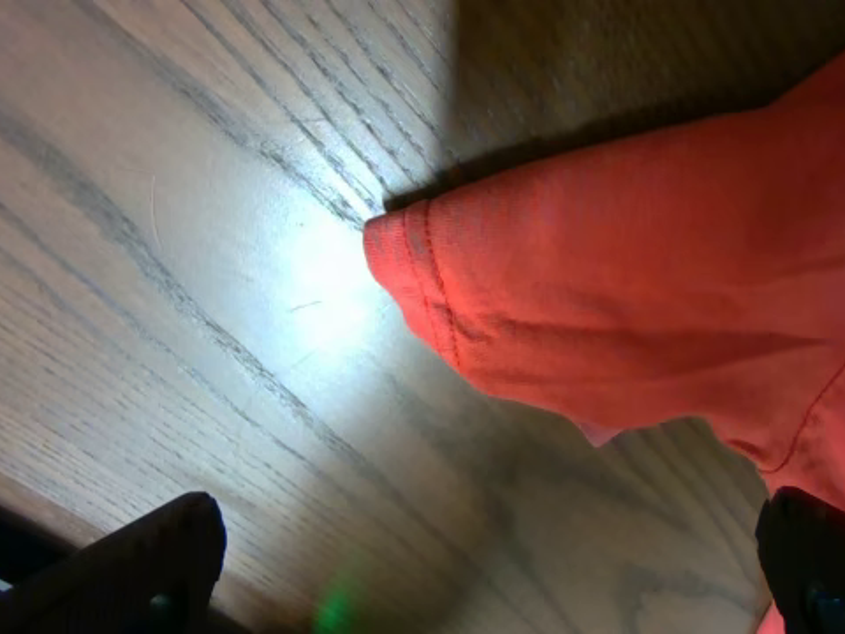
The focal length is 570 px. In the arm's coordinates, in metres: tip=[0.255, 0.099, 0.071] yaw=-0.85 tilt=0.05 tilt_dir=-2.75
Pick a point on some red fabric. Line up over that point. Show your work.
Red fabric: at (766, 270)
Spot straight below the gripper: (493, 297)
Gap right in the image ≈ 0.076 m
Gap up in the image ≈ 0.011 m
Image right, in the arm's axes = (cos(yaw), sin(yaw)) = (cos(-0.85), sin(-0.85)) = (0.660, -0.751)
Image up, in the arm's axes = (-sin(yaw), cos(yaw)) = (0.751, 0.660)
Move = gap right · image right + gap up · image up = 0.076 · (0.660, -0.751) + 0.011 · (0.751, 0.660) = (0.058, -0.050) m
New position = tip + move = (0.255, 0.099) + (0.058, -0.050) = (0.313, 0.049) m
Distance to move = √(0.058² + (-0.050)²) = 0.077 m
Lined up already (within 0.02 m)? 0.077 ≥ 0.02, so no
